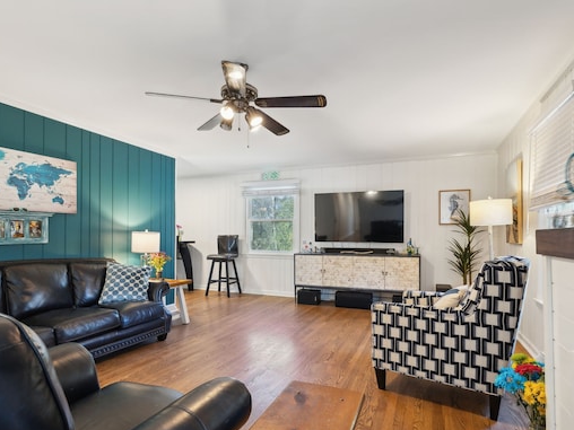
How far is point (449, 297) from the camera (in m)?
2.355
